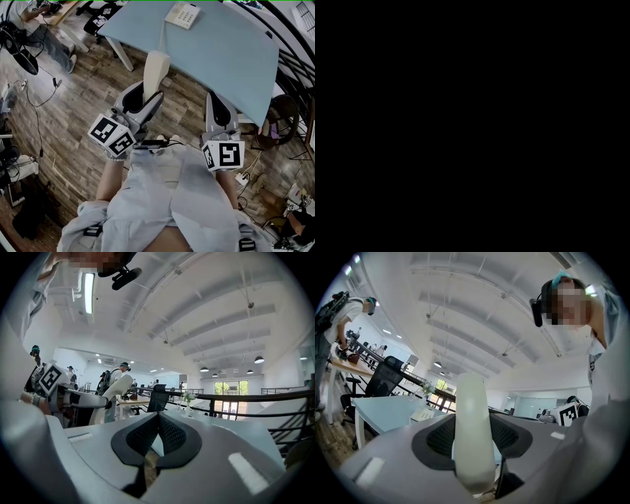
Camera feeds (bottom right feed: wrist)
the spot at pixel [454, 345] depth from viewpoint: 14.0 ft
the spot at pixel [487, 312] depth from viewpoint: 6.4 ft
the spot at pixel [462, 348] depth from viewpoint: 14.2 ft
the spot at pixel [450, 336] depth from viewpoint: 12.0 ft
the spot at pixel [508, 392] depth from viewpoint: 14.1 ft
